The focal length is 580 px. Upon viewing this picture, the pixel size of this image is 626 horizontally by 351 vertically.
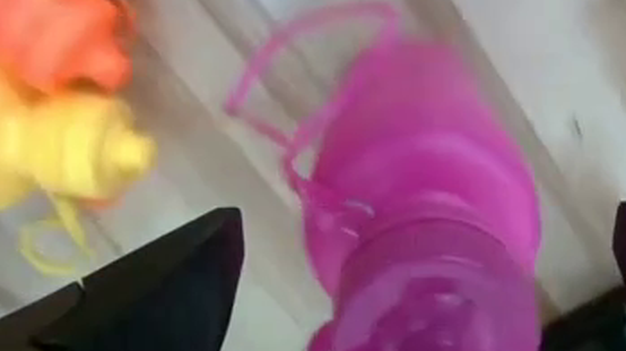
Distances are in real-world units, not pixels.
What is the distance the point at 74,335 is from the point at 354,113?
14.2cm

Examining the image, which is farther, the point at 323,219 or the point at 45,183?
the point at 45,183

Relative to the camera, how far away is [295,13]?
279mm

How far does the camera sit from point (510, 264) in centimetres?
12.7

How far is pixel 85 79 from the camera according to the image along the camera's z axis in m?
0.267

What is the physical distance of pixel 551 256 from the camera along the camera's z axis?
31.6cm

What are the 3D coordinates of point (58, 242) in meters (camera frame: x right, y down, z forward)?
(-0.139, 0.037, 0.346)

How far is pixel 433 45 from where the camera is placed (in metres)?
0.277

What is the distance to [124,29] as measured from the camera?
0.886 ft

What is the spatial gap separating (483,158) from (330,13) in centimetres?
14.2

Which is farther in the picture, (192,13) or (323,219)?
(192,13)

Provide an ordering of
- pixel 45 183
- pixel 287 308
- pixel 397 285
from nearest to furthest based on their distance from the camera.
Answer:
pixel 397 285 → pixel 45 183 → pixel 287 308

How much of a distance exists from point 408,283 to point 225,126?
202 millimetres

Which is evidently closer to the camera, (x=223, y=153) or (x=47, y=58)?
(x=47, y=58)

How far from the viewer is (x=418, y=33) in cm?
27.5

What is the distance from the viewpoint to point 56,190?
10.59 inches

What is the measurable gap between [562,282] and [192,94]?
0.227m

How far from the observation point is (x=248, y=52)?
29.0 cm

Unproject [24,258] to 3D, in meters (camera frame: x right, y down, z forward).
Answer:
(-0.159, 0.046, 0.352)

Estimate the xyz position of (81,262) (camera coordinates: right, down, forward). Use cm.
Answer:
(-12.8, 4.8, 34.9)

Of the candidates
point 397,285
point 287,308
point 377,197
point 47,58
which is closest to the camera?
point 397,285

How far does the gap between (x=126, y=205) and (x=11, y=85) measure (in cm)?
9.4

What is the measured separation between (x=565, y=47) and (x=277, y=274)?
198 millimetres
